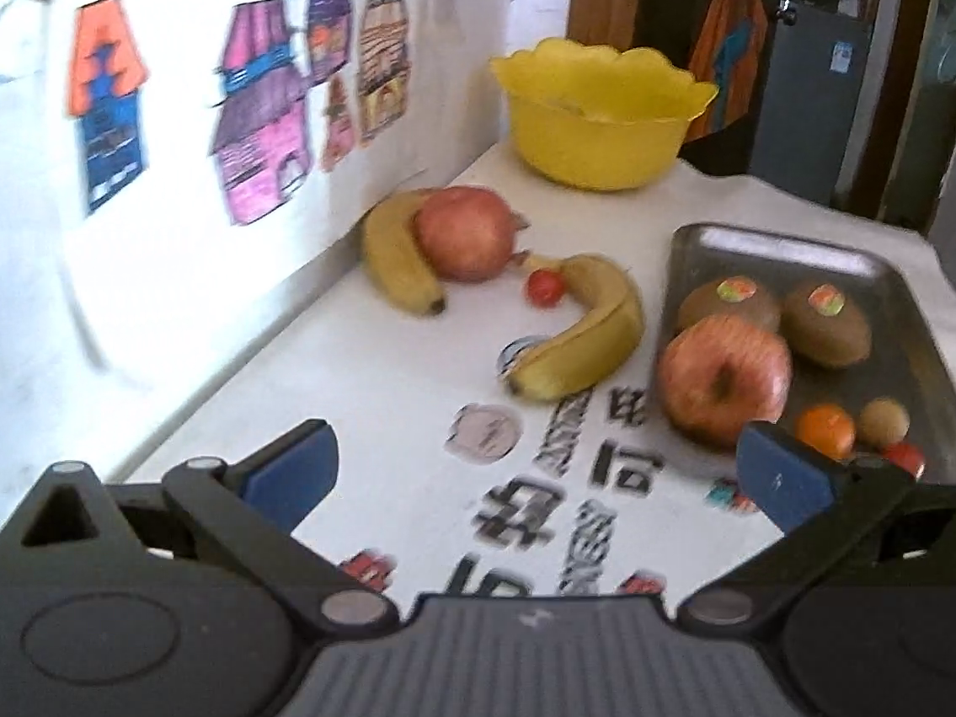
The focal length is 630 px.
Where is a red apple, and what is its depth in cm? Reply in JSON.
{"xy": [726, 372], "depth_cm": 29.2}
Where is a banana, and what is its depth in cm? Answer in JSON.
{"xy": [600, 342], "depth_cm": 34.0}
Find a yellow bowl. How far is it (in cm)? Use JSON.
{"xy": [581, 132], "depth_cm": 54.9}
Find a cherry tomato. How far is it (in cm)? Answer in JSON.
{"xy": [543, 288], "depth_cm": 39.7}
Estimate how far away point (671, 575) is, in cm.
23.2
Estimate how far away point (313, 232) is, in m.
0.371
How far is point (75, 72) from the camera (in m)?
0.179
